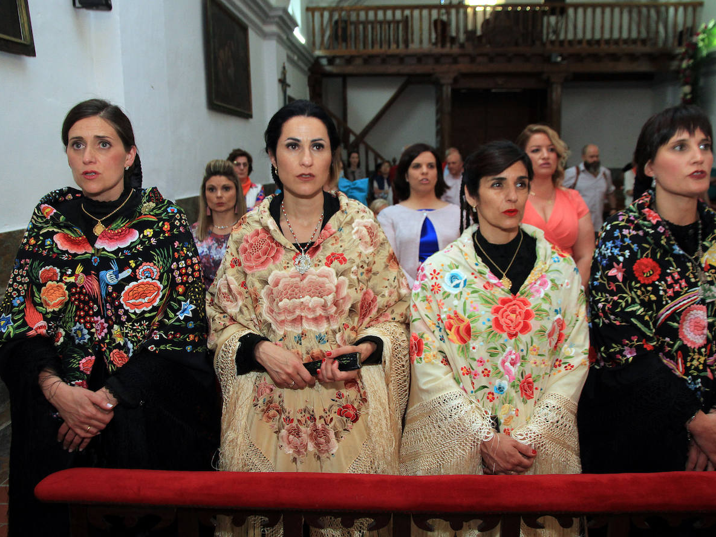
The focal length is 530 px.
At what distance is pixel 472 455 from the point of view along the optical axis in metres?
1.71

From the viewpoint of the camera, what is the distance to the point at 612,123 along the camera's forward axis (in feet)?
48.7

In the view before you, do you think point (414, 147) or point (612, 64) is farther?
point (612, 64)

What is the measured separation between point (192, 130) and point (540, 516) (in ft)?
18.1

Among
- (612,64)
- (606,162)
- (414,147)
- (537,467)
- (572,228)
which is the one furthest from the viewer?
(606,162)

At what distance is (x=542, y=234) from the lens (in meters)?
2.00

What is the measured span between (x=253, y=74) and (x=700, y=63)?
1033 cm

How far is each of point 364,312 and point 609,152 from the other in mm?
15406

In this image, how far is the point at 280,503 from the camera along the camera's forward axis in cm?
118

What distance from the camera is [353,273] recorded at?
186 centimetres

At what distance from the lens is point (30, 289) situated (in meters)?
1.78

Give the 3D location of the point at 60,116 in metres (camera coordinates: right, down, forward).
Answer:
(-1.95, -1.00, 3.54)

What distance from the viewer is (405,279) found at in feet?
6.62

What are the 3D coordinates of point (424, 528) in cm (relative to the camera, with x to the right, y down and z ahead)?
(15, 59, 118)

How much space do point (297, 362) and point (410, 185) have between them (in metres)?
2.12

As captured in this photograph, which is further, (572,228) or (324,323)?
(572,228)

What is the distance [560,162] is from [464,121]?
13.0 metres

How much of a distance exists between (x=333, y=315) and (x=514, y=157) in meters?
0.91

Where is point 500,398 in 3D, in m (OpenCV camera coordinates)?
(0.49, 0.45, 1.81)

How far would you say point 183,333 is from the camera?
1.81 m

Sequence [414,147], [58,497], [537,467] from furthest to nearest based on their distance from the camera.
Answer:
[414,147], [537,467], [58,497]

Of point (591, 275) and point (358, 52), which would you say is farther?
point (358, 52)

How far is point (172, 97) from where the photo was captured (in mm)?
5190
